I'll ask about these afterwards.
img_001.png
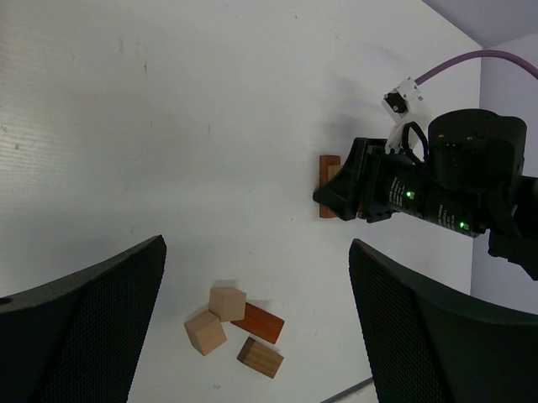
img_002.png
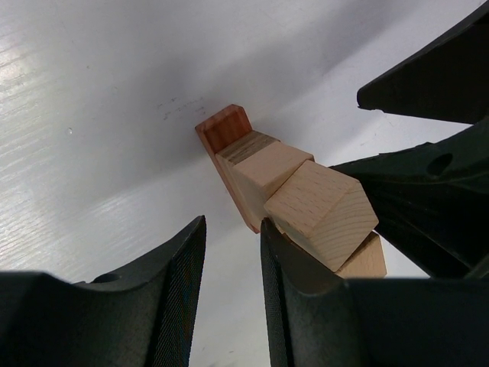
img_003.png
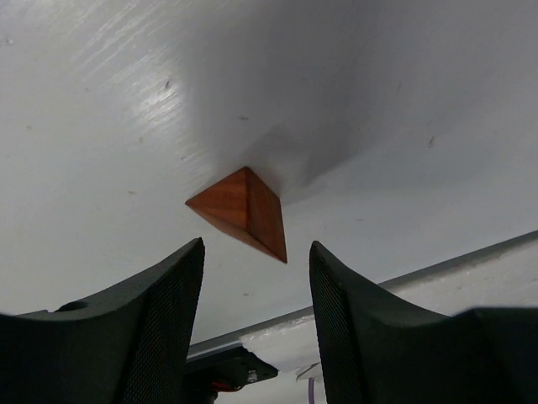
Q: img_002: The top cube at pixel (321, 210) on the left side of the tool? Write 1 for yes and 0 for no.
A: 0
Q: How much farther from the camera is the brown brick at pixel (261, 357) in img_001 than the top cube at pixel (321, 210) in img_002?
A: 292 mm
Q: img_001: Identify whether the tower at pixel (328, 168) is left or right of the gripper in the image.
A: right
